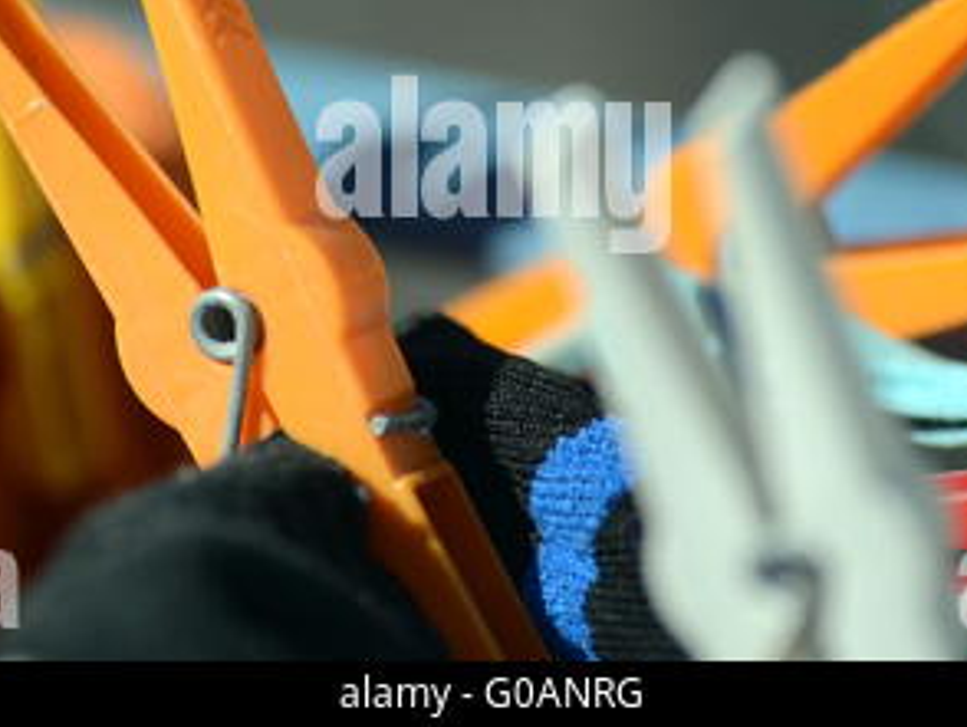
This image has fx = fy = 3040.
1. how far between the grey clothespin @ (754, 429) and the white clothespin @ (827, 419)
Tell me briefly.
Going straight from the grey clothespin @ (754, 429) to the white clothespin @ (827, 419) covers 1.4 cm.
